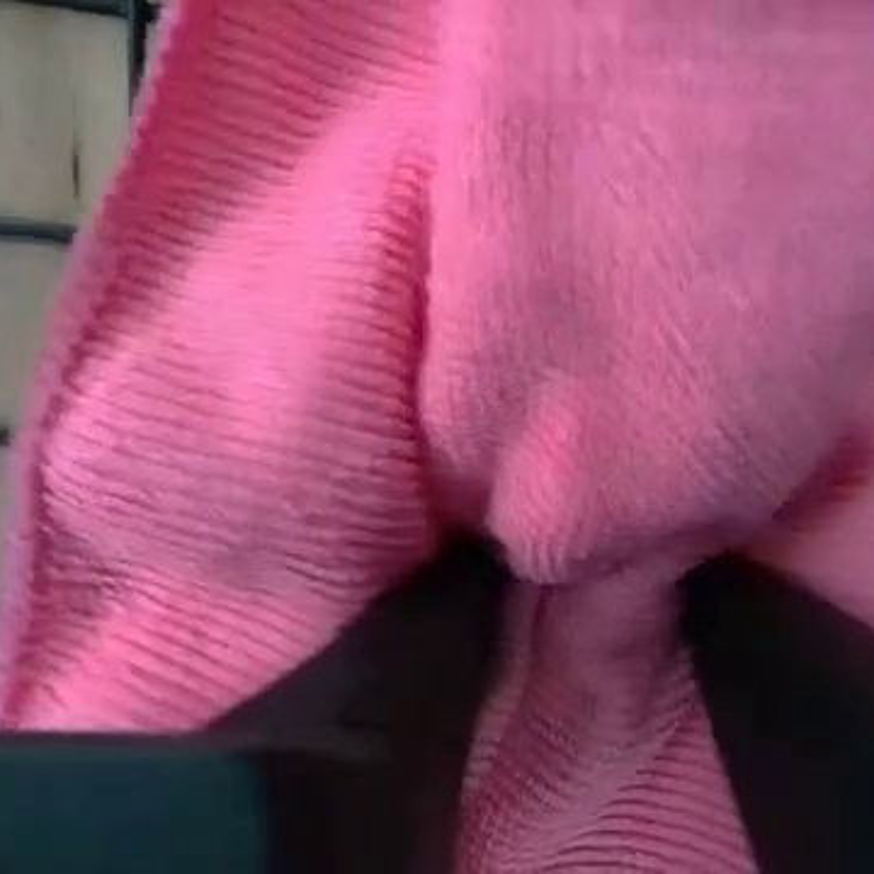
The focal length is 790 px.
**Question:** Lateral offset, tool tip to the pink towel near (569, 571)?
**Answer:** left 0.5 cm

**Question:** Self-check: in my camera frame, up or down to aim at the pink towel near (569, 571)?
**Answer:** up

